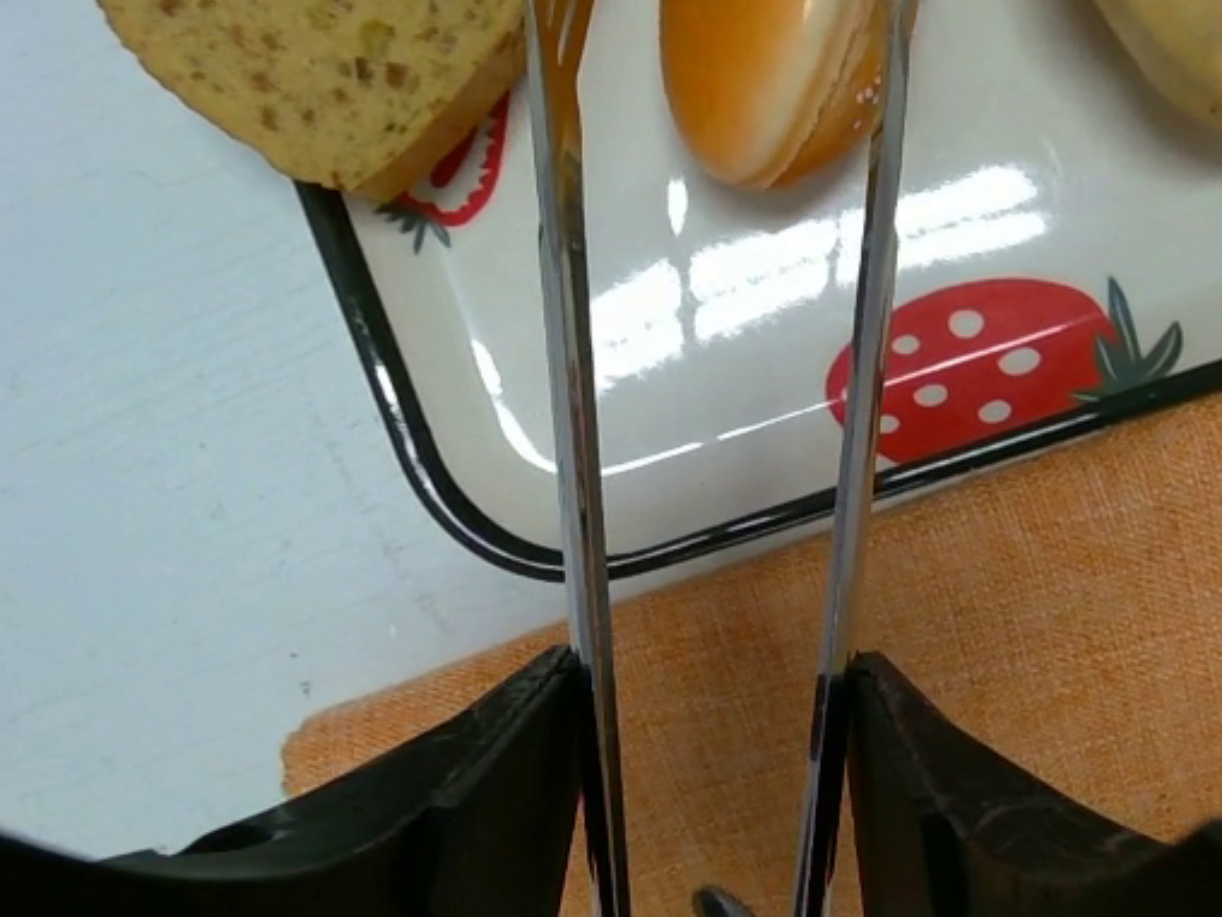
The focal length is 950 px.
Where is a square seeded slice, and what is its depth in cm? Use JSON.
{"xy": [323, 63], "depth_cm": 18.7}
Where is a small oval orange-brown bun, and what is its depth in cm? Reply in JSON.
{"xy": [768, 75], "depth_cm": 17.6}
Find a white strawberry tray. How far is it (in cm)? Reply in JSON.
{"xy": [720, 340], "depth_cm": 22.5}
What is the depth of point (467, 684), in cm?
22.9
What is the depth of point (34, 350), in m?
0.237
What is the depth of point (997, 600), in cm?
22.1
